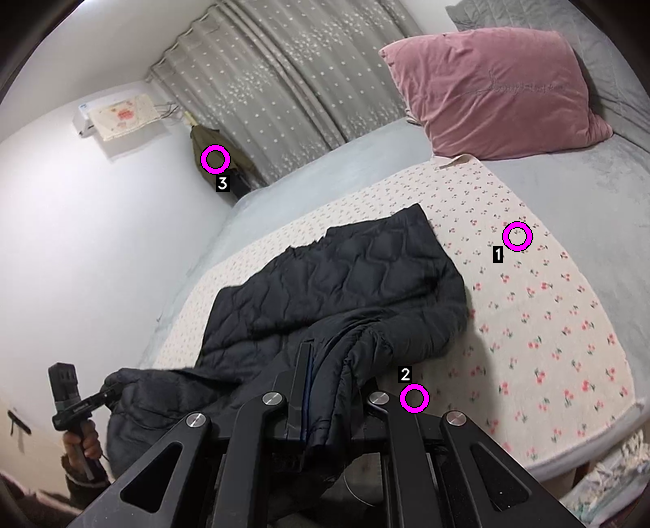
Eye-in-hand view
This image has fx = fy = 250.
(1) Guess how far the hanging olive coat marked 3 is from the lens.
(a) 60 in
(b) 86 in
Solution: b
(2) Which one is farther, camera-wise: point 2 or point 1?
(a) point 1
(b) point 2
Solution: a
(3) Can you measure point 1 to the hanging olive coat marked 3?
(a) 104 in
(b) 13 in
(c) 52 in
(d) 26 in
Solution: a
